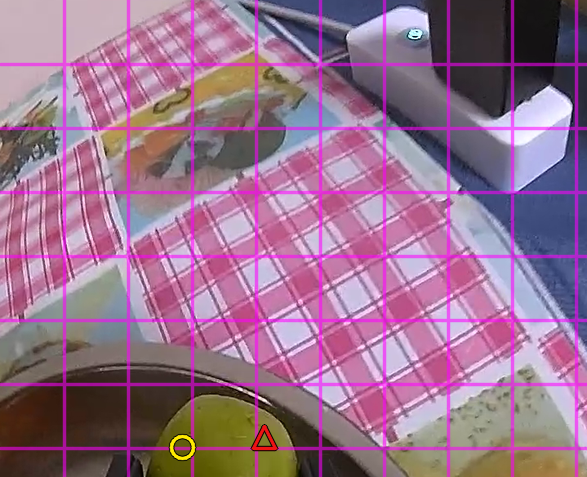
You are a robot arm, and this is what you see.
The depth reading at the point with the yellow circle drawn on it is 0.105m.
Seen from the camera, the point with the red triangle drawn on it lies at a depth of 0.108m.
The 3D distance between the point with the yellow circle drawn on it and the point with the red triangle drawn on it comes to 0.019m.
